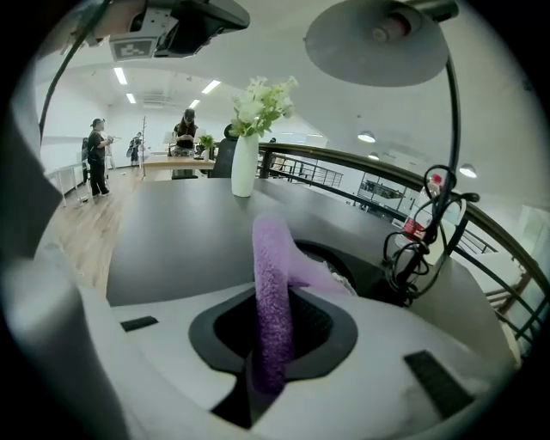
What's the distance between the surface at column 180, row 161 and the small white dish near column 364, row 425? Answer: Can't see any small white dish.
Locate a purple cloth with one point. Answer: column 273, row 301
